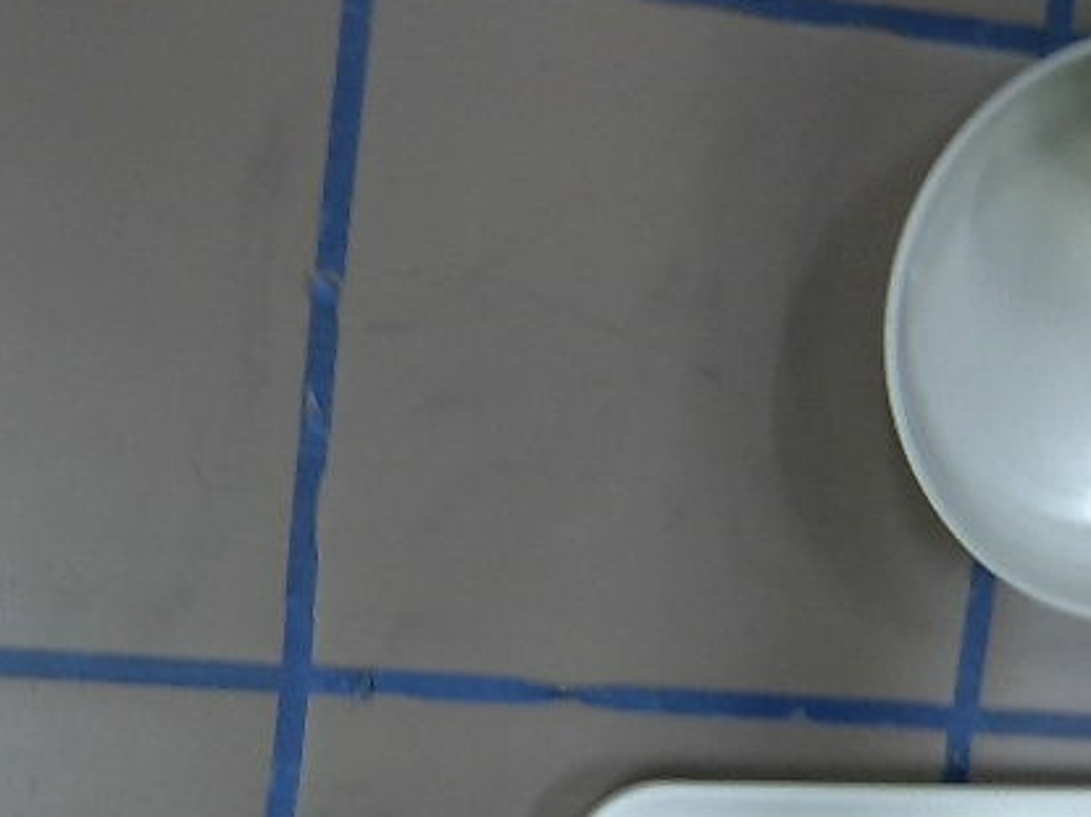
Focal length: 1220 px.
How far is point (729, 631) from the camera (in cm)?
42.2
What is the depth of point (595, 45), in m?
0.398
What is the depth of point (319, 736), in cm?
40.9
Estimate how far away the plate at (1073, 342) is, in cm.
39.7
